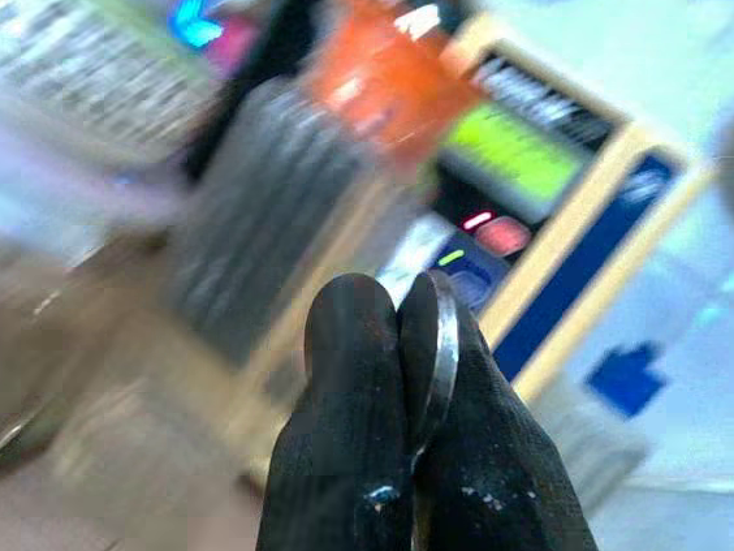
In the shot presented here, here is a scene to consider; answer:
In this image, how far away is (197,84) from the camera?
19.3cm

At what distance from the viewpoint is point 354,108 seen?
202 mm

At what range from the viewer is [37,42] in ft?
0.525

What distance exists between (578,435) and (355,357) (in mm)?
223

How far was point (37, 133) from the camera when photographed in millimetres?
168

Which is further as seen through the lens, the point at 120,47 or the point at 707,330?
the point at 707,330

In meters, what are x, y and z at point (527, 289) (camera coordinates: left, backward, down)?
(-0.078, -0.256, 0.007)

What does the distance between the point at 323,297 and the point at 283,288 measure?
13.3 centimetres

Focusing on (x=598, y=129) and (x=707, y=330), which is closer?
(x=598, y=129)

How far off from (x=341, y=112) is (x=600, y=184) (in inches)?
5.06

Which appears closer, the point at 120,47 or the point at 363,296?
the point at 363,296

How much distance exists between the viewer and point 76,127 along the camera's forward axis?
17.2 cm

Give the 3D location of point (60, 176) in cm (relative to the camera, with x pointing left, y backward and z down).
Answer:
(10.3, -17.3, -3.3)

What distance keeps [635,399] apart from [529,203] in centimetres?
11.4

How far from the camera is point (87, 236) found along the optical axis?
184 mm

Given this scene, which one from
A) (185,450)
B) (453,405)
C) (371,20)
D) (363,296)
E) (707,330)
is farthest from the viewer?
(707,330)

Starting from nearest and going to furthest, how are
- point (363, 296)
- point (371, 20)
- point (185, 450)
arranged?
point (363, 296) → point (371, 20) → point (185, 450)

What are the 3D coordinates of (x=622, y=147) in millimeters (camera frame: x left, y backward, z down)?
(-117, -244, -59)

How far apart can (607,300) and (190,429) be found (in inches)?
8.10

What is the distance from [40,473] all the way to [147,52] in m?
0.188

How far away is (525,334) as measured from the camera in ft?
0.847

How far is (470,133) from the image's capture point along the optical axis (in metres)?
0.257

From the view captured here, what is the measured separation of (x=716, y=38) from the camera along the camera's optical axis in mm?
320
